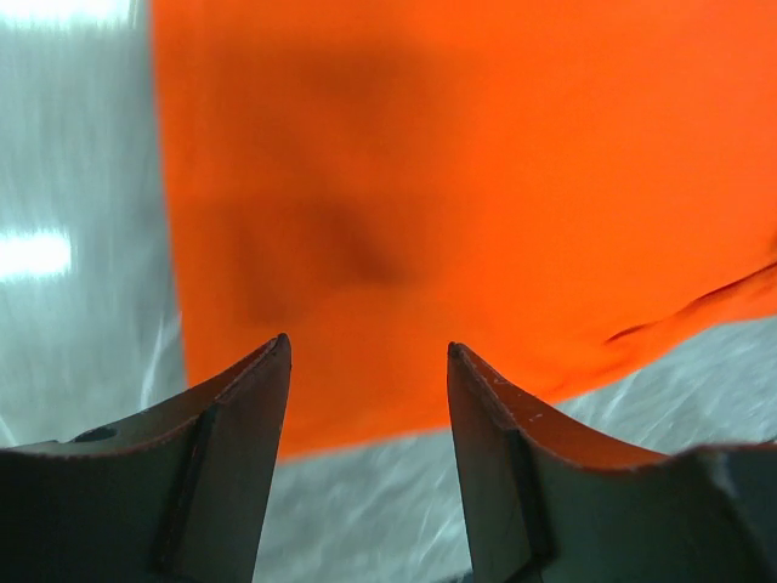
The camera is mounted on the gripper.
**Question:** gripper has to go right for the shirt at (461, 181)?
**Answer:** Yes

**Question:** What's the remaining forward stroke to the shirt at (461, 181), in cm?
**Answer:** 8.3 cm

